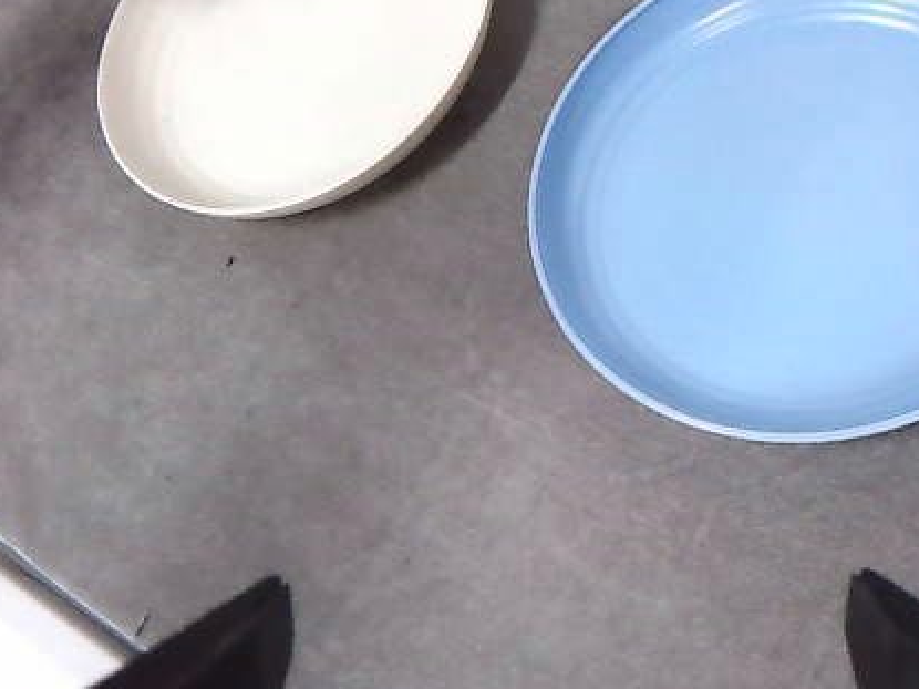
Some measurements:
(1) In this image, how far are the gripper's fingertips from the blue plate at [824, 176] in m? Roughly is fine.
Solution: 0.28 metres
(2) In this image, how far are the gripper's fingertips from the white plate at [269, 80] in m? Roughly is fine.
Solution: 0.41 metres
